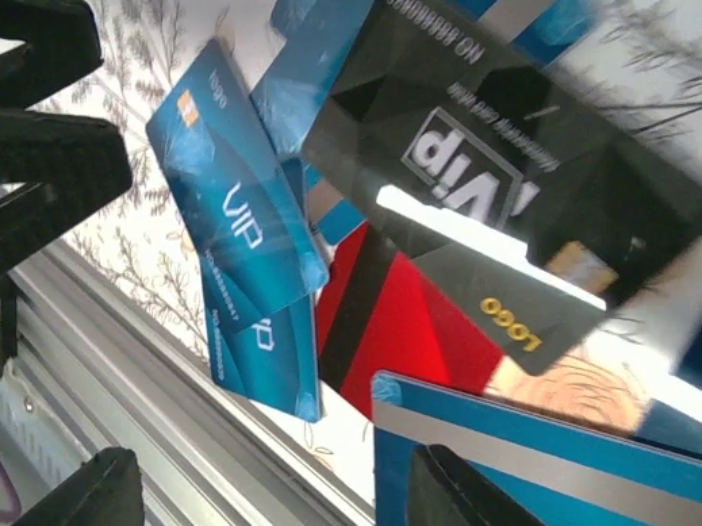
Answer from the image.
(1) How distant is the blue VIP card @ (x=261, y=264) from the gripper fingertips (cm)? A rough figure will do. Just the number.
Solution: 10
